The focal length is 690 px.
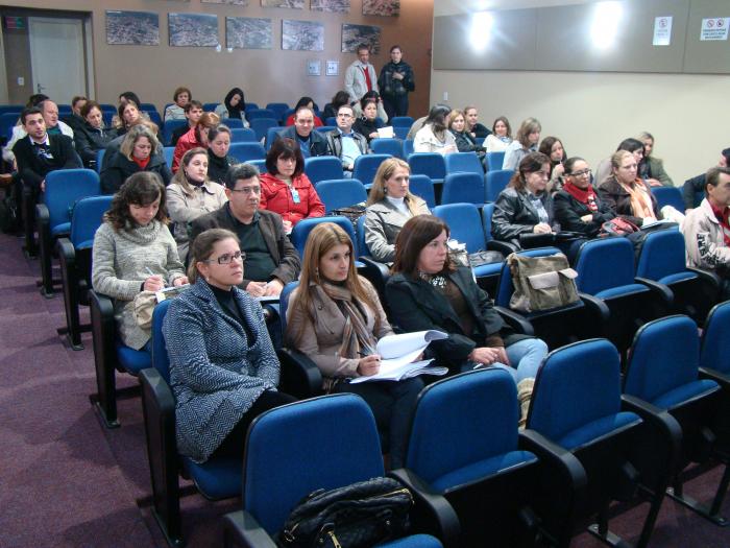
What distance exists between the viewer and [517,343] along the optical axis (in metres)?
3.23

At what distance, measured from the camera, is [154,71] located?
10750 mm

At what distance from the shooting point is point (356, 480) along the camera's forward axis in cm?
205

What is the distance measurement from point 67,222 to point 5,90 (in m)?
6.57

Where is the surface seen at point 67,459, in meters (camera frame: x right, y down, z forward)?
(-1.31, 0.82, 3.04)

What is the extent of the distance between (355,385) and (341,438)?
0.75m

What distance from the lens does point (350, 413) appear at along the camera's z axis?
201 cm

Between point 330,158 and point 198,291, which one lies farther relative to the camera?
point 330,158

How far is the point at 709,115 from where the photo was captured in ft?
25.1

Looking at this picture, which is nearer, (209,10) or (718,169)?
(718,169)

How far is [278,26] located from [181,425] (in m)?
10.4

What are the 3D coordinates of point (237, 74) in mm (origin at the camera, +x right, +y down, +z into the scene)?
(-2126, -3314, 11477)

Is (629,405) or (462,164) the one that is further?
(462,164)

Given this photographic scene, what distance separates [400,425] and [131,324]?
52.5 inches

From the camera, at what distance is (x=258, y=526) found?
1804 millimetres

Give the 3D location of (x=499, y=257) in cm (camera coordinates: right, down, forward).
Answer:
(85, -11, 436)

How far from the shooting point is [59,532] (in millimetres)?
2570

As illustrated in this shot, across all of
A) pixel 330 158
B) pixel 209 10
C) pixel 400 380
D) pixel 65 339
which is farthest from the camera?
pixel 209 10

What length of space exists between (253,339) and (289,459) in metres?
0.83

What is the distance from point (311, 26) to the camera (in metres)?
11.9

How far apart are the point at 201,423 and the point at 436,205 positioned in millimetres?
4259

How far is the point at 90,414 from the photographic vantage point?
344 cm

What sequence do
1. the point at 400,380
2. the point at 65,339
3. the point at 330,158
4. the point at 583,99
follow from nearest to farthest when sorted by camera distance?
1. the point at 400,380
2. the point at 65,339
3. the point at 330,158
4. the point at 583,99
